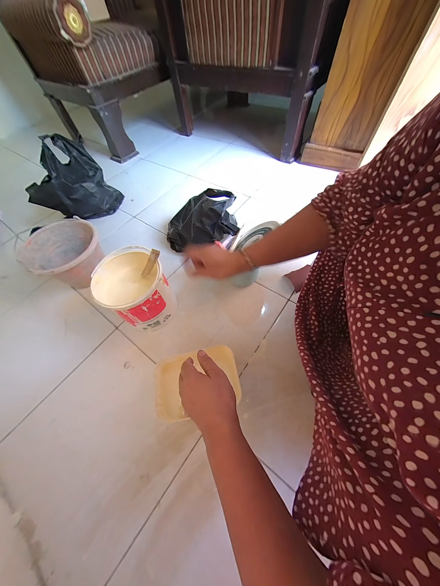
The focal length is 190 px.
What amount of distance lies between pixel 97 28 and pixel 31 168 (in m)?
0.787

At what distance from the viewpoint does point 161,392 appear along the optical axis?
44.3 cm

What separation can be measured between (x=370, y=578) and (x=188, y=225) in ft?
2.232

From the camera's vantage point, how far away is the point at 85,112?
117.3 cm

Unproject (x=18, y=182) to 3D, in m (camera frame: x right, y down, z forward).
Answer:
(-1.130, -0.622, 1.055)

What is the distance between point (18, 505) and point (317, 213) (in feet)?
2.823

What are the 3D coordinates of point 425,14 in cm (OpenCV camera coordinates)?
(61.2, -83.1, 55.9)

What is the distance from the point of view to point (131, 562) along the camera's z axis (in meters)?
0.355

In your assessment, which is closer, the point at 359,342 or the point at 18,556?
the point at 359,342

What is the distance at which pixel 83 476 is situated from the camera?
0.428 metres

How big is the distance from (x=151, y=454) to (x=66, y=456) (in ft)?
0.692

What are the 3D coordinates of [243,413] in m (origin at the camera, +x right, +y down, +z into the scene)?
(0.058, 0.297, 0.460)

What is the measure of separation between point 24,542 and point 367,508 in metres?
0.649

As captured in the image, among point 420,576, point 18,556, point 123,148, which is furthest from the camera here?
point 123,148

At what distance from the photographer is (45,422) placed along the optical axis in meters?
0.489

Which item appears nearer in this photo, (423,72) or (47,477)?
(47,477)

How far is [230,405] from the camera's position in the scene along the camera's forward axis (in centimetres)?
25.0

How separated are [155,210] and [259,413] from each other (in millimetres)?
919

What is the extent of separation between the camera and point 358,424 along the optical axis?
225 millimetres

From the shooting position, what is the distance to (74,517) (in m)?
0.397

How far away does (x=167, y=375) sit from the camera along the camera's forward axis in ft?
1.515

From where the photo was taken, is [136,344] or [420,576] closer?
[420,576]

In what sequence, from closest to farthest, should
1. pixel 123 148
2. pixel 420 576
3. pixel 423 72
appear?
pixel 420 576 → pixel 423 72 → pixel 123 148
